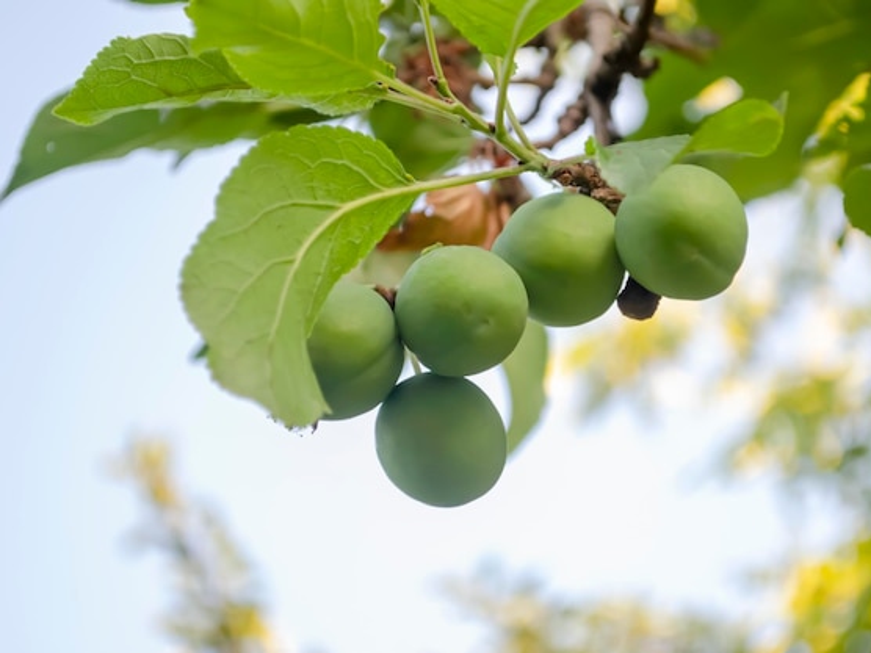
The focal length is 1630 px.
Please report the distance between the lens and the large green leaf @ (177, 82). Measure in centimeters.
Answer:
37.4 cm
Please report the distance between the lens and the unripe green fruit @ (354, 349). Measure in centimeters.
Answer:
35.2 cm
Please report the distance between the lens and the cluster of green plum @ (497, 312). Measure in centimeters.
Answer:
35.5 cm
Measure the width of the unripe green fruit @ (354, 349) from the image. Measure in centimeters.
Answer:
2.9 cm
